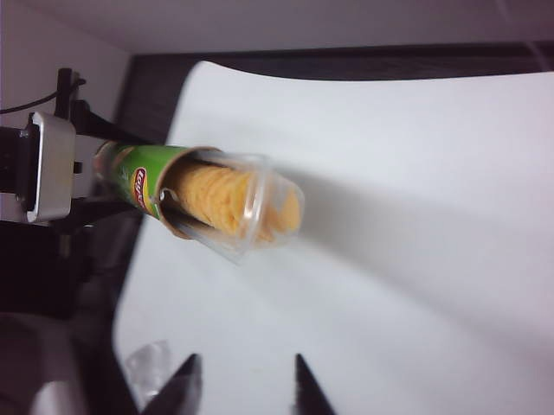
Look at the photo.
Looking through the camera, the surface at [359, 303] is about eleven inches away.
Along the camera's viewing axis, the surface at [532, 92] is nine inches out.
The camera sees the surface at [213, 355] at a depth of sixteen inches.
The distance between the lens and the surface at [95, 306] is one hundred four inches.
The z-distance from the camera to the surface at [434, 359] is nine inches.
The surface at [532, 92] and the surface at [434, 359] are six inches apart.
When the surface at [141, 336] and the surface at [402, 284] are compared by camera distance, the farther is the surface at [141, 336].
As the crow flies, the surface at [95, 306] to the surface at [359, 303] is one hundred nine inches.
